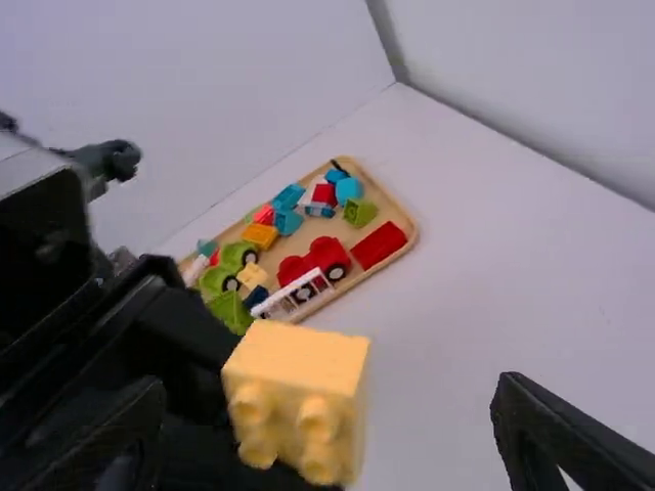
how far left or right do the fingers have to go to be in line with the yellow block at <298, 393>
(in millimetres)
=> left: 8
